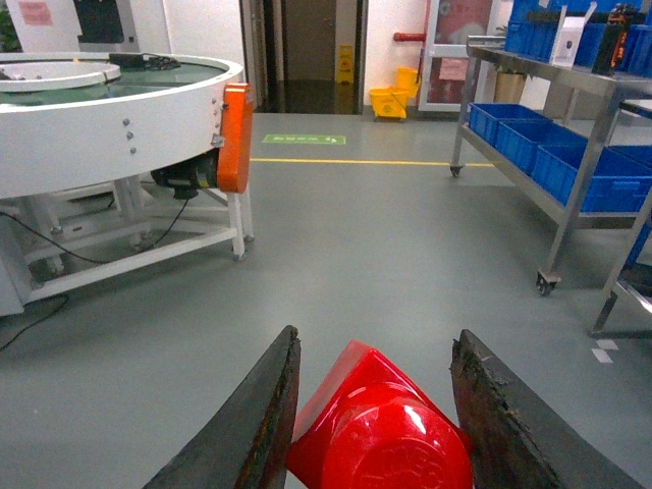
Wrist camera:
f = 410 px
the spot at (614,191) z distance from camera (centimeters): 163.2
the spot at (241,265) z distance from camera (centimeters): 202.7
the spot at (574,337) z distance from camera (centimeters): 161.6
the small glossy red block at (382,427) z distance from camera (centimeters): 7.2
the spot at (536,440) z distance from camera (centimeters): 6.3
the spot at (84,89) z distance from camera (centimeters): 165.1
